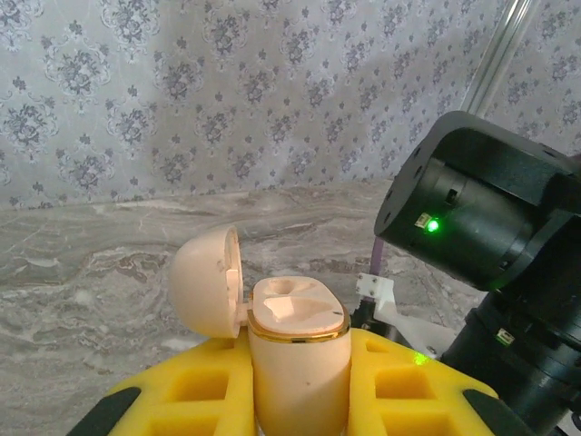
- depth reading for the surface at (420,222): 15 centimetres.
- the surface at (464,54) depth (from camera): 72 centimetres.
- the surface at (484,213) depth (from camera): 15 centimetres.
